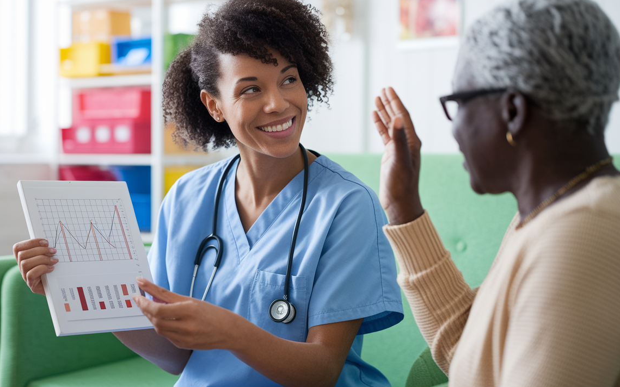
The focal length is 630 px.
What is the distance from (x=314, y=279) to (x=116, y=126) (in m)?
2.09

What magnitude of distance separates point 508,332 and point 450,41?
235 cm

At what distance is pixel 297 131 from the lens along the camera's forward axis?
1273mm

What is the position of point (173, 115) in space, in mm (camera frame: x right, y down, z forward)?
(-340, -194, 1558)

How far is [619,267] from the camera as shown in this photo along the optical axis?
2.03 ft

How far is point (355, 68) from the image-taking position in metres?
3.13

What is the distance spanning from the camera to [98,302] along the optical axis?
3.52ft

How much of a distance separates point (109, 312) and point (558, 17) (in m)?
0.83

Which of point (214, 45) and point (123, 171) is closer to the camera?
point (214, 45)

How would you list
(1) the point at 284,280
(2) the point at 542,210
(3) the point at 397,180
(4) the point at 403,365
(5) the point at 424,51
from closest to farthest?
(2) the point at 542,210 → (3) the point at 397,180 → (1) the point at 284,280 → (4) the point at 403,365 → (5) the point at 424,51

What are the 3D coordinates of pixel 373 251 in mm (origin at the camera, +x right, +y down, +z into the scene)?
(118, 107, 1160)

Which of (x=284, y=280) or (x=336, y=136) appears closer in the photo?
(x=284, y=280)

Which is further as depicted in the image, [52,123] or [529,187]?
[52,123]

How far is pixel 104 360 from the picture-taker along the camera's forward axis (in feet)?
5.66

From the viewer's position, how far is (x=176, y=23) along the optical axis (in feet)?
11.9

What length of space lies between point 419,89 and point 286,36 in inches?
68.6

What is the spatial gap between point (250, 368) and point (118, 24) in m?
2.42

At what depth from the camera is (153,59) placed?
2.86 m

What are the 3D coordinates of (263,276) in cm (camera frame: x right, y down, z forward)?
(-9, 16, 117)

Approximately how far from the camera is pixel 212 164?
4.88 feet

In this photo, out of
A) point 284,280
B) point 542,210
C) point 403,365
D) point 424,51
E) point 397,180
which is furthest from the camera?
point 424,51

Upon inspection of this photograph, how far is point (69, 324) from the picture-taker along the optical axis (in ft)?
3.38

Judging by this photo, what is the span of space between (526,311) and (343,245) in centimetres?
53
